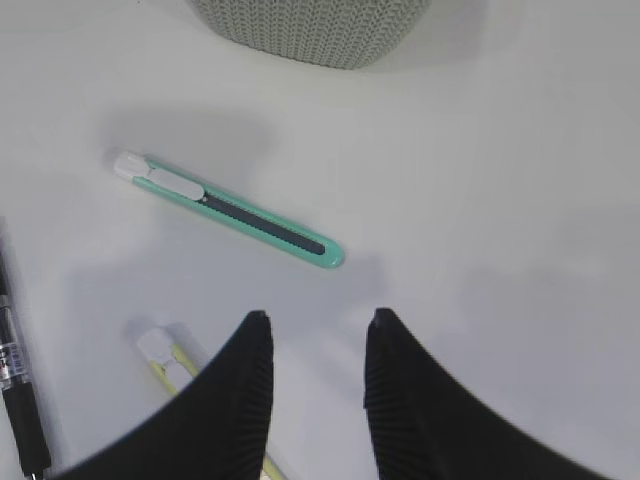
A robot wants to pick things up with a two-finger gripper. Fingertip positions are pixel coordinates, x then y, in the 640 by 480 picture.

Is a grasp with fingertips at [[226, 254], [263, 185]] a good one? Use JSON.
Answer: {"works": true}

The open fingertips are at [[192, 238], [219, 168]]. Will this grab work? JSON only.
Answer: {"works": true}

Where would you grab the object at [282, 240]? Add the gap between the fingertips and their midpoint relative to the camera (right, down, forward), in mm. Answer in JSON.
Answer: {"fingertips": [[215, 244], [246, 183]], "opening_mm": 38, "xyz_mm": [-49, -4, 265]}

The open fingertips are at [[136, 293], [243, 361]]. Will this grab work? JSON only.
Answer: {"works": false, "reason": "slips"}

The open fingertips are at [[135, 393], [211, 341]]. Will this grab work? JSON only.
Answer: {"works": true}

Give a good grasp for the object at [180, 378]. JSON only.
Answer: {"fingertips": [[134, 382], [200, 332]]}

